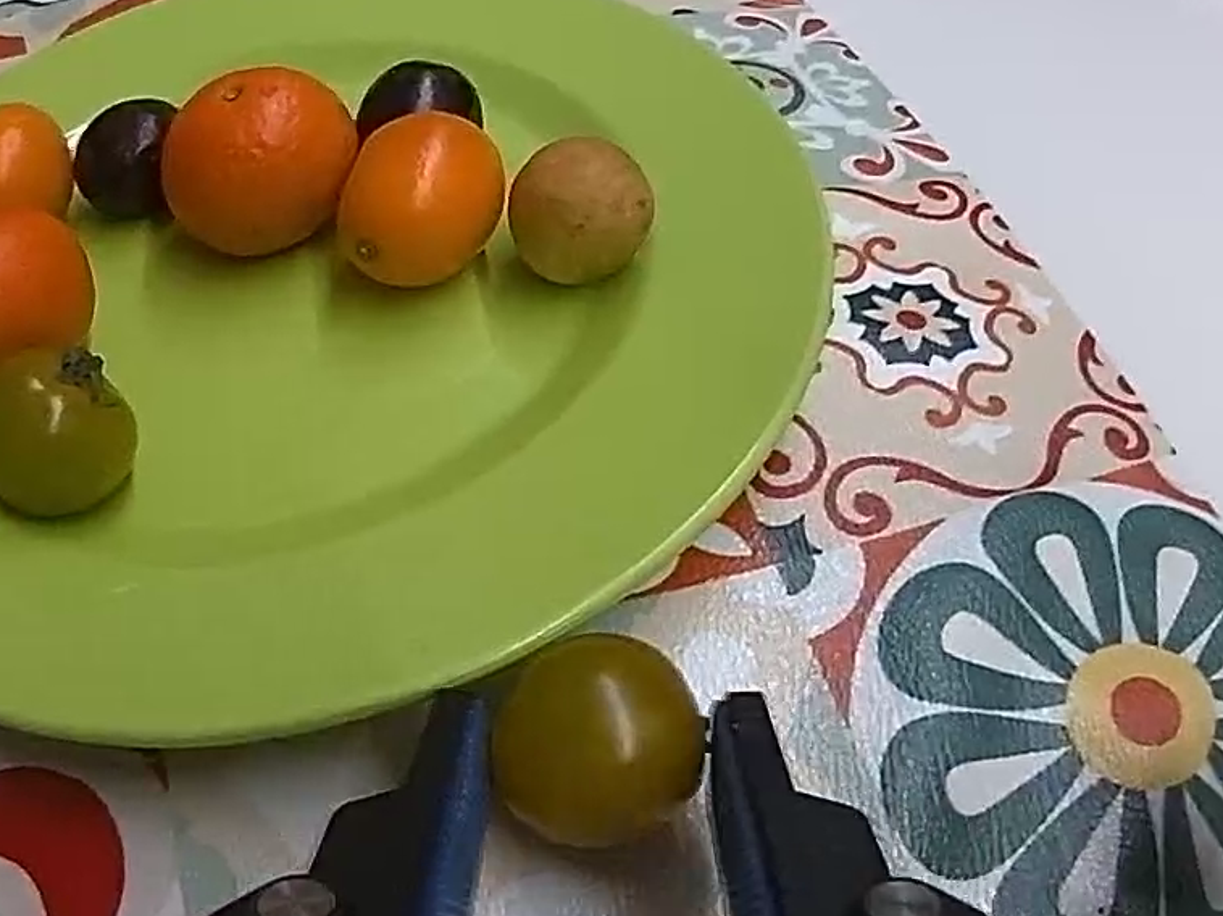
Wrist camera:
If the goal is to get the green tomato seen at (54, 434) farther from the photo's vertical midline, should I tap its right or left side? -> right
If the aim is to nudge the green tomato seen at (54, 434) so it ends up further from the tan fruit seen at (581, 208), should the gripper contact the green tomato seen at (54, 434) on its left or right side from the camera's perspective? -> right
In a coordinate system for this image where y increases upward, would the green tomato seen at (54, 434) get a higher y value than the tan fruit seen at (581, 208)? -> no
